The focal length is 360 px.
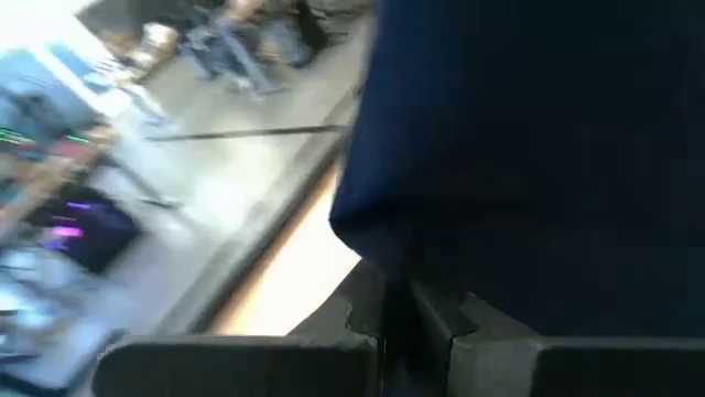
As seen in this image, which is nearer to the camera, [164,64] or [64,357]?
[64,357]

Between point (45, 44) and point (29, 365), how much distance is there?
8.023 feet

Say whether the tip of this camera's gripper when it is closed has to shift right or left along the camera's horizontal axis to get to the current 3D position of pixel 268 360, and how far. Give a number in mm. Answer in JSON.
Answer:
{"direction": "left", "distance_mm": 19}

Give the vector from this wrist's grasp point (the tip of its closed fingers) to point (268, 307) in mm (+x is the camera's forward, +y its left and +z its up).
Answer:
(275, 104, -95)

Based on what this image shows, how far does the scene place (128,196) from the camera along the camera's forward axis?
291.2cm

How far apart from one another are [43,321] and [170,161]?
1.56 metres

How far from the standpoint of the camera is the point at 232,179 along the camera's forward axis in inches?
106.41

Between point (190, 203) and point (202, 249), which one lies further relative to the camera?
point (190, 203)

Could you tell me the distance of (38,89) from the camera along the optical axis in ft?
9.17

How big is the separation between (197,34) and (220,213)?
2.09 m

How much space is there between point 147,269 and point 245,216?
0.80 metres

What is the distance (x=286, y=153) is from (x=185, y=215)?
90.2 cm

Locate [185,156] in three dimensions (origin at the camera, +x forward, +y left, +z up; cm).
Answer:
(342.8, 163.3, 43.9)

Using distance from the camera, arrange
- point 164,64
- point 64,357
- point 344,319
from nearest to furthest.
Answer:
point 344,319 → point 64,357 → point 164,64

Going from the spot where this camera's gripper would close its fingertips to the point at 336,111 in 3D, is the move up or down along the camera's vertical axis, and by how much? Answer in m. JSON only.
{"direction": "up", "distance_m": 0.677}

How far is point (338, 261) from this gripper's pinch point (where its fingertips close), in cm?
27.9

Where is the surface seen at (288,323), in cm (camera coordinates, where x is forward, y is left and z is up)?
(35.6, 6.7, -12.2)

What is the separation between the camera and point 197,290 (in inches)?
75.44

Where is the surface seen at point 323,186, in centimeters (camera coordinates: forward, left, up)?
(50.0, 4.4, 2.0)

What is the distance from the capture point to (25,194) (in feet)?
7.50

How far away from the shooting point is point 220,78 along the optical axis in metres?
3.66

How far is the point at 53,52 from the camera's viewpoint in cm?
290.9

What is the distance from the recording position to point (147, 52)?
329.3cm

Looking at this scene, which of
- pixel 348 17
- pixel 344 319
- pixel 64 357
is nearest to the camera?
pixel 344 319

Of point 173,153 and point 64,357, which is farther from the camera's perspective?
point 173,153

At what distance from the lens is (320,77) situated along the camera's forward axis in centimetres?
331.2

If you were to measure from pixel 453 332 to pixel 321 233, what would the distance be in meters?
0.38
